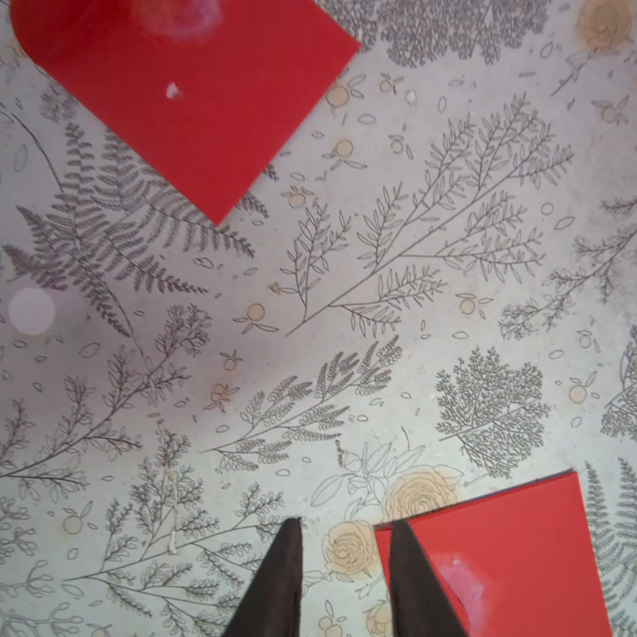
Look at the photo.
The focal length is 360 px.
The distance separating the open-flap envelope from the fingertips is 19 cm.
